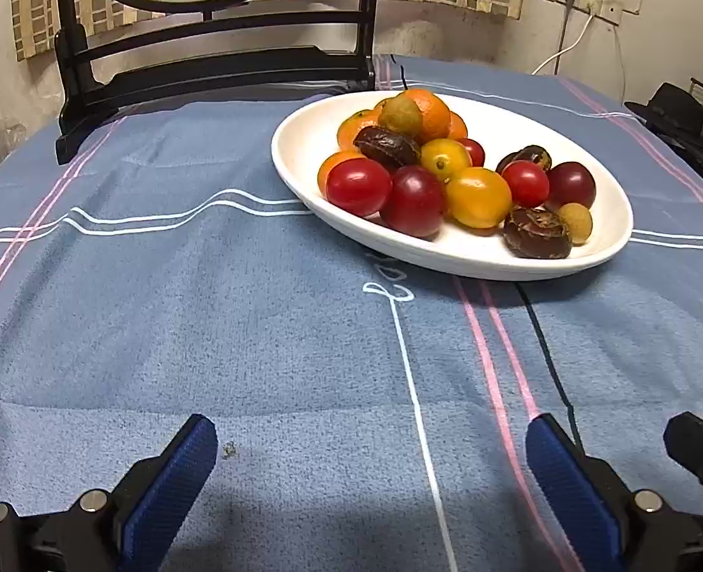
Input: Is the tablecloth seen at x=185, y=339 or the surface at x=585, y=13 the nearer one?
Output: the tablecloth seen at x=185, y=339
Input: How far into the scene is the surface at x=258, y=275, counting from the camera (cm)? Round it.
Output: 20 centimeters
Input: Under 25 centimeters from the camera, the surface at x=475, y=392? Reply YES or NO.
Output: YES
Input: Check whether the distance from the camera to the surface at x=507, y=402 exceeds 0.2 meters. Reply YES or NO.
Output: NO
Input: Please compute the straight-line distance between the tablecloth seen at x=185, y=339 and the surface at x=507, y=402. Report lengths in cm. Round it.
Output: 15 centimeters
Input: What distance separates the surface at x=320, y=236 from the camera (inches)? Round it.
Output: 9 inches
